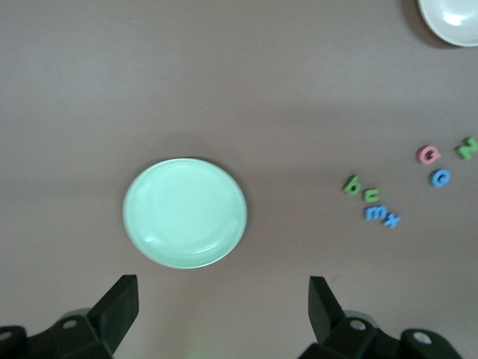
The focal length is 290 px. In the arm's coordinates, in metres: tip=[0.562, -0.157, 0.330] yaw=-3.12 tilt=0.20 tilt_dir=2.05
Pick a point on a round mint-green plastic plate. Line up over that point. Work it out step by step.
Round mint-green plastic plate: pixel (184, 207)
Spot straight below the gripper: (217, 170)
Offset right in the image ≈ -0.059 m
Offset up in the image ≈ -0.070 m
Image right, in the arm's axes = (cos(yaw), sin(yaw)) = (cos(-3.12), sin(-3.12)) = (-1.000, -0.022)
Image up, in the arm's axes = (-sin(yaw), cos(yaw)) = (0.022, -1.000)
Move = offset right × image right + offset up × image up = -0.059 × (-1.000, -0.022) + (-0.070) × (0.022, -1.000) = (0.057, 0.071) m
Goal = tip + move = (0.562, -0.157) + (0.057, 0.071) = (0.619, -0.086) m
Distance to move = √(0.057² + 0.071²) = 0.091 m
Already lined up (within 0.02 m)? 0.091 ≥ 0.02, so no
